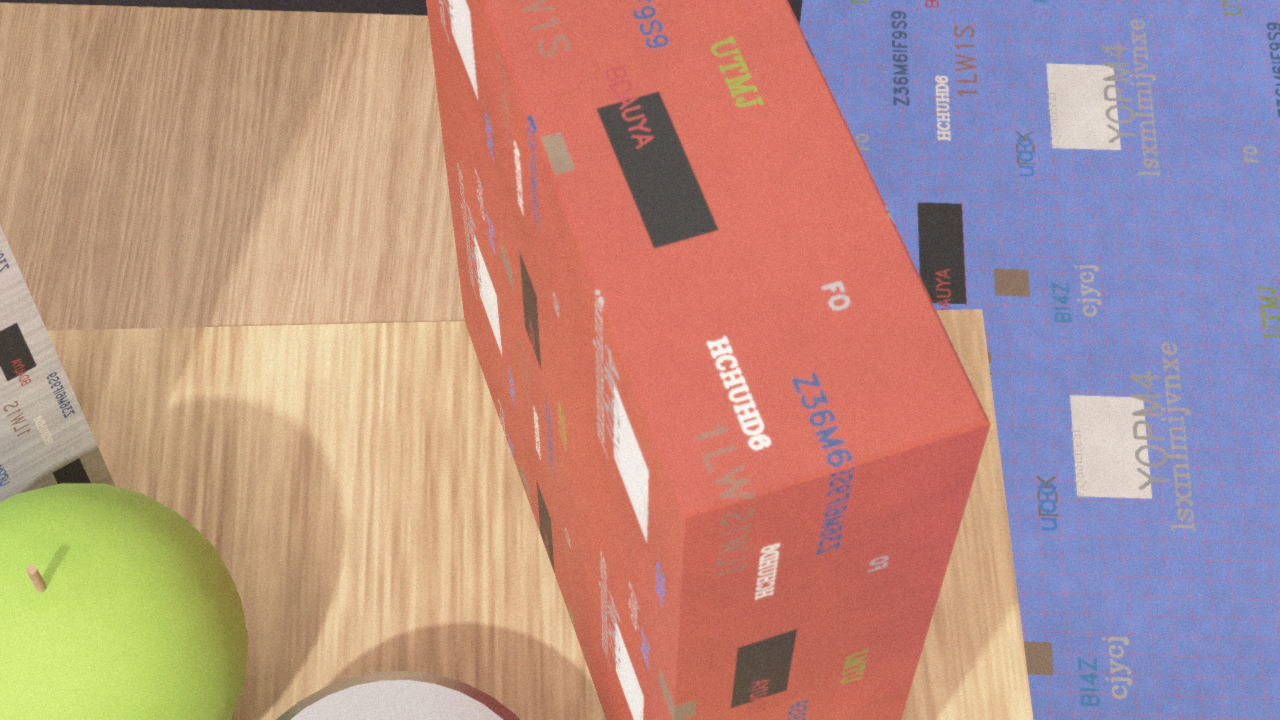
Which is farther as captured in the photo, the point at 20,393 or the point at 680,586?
the point at 20,393

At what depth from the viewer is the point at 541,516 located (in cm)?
60.0

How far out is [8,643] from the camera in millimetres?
518

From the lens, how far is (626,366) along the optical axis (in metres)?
0.396

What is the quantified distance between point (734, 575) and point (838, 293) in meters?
0.055

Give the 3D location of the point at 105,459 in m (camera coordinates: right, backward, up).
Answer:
(-0.150, -0.627, -0.028)

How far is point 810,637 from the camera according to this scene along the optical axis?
45.1 centimetres

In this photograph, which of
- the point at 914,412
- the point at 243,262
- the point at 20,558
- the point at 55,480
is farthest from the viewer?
the point at 243,262

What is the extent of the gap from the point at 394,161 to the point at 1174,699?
0.774 meters

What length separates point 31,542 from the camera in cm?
53.0

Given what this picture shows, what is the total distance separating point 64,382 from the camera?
56.1 cm

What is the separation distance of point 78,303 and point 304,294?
0.217 feet

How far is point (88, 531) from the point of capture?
0.533 m

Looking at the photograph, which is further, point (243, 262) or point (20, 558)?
point (243, 262)

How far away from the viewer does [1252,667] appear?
1.309 meters

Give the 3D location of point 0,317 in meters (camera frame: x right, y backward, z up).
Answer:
(-0.151, -0.525, 0.010)

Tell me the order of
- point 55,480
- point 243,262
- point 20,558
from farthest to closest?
point 243,262 → point 55,480 → point 20,558

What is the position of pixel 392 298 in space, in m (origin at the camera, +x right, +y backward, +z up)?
(-0.073, -0.656, 0.018)

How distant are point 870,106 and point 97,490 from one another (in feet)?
3.355

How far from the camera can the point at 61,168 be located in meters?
0.678

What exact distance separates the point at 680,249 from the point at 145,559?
19.0 centimetres

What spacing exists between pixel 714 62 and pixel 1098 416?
1.004 metres
